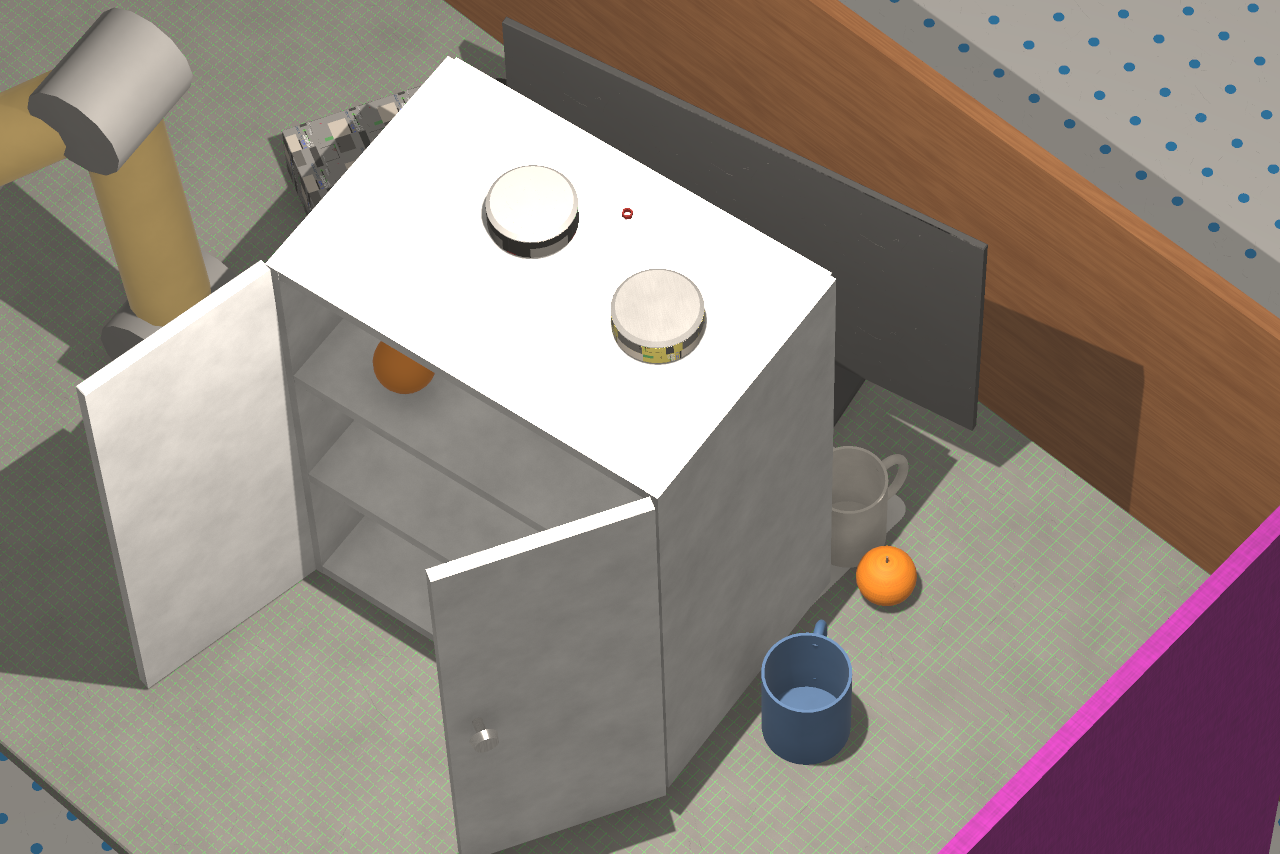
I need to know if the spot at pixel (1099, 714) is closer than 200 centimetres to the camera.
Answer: nope
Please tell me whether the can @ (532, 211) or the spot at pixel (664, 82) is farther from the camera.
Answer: spot at pixel (664, 82)
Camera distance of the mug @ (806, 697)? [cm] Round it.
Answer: 513
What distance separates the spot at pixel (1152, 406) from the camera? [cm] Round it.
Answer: 542
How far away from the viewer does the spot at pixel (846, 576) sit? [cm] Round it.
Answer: 520
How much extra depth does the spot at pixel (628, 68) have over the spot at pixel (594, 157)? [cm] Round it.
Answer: 98
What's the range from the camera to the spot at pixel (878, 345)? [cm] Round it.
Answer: 511
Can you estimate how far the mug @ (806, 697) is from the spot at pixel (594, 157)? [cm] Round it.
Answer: 65
